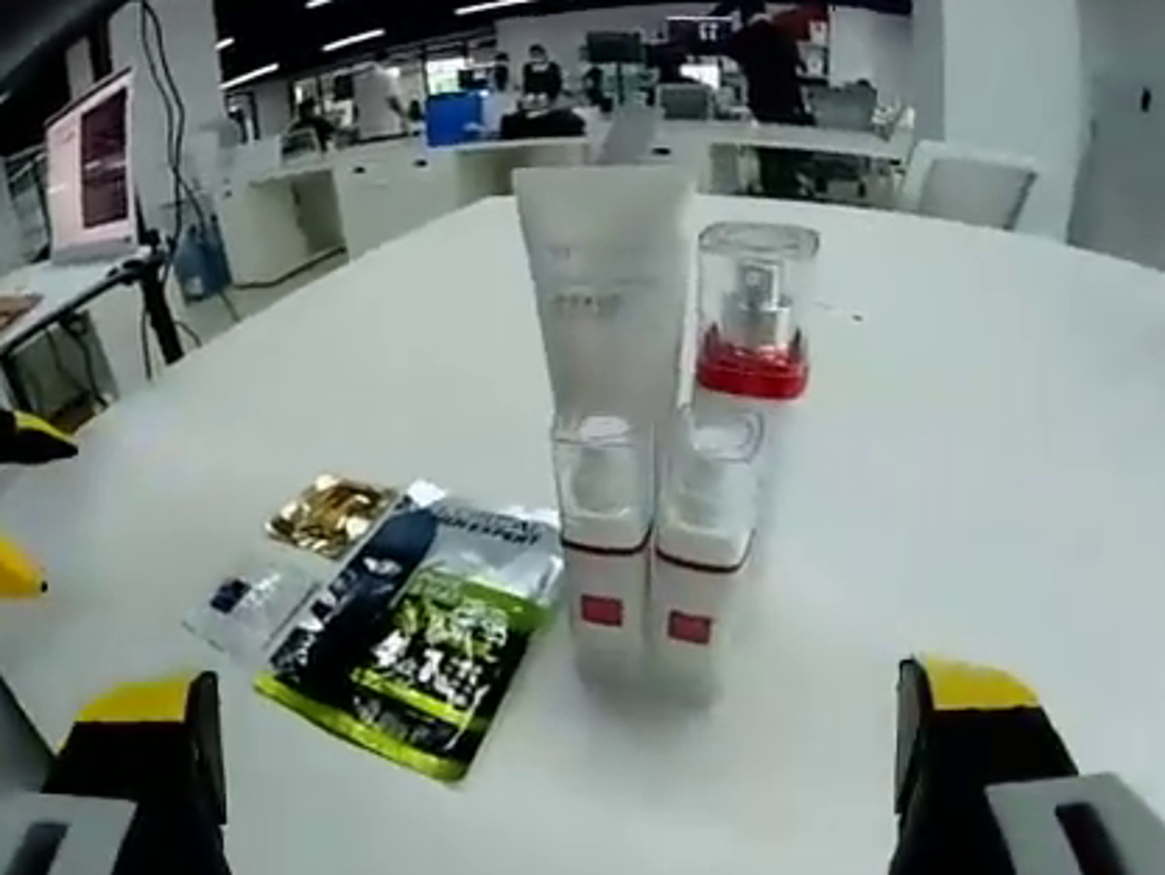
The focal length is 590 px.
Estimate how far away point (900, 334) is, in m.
0.48
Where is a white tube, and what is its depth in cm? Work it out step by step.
Pixel: (604, 230)
Edge pixels: (537, 294), (685, 294)
Apparent size = 685 - 537 = 148 px
Real size ≈ 5.0 cm
Depth = focal length · real size / apparent size = 590 · 5.0 / 148 = 19.9 cm
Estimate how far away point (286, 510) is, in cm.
34.5
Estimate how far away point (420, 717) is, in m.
0.21
